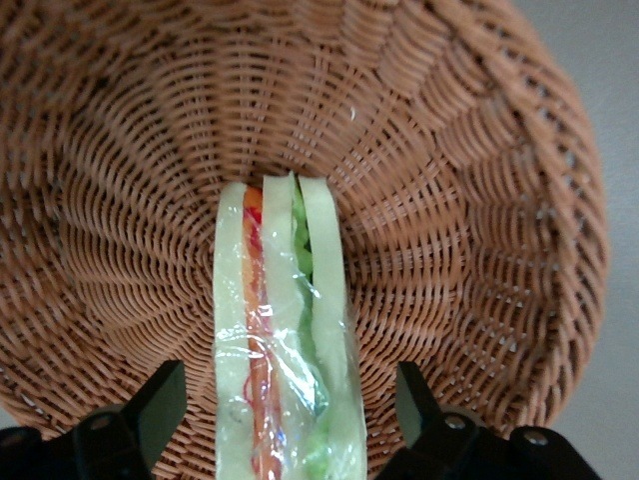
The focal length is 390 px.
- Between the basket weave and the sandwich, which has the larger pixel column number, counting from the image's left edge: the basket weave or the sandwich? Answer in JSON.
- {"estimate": "the basket weave"}
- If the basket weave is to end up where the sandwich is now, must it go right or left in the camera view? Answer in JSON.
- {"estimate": "left"}
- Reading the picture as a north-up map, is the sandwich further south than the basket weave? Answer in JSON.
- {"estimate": "yes"}
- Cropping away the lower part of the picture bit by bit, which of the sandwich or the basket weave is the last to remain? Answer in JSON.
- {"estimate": "the basket weave"}
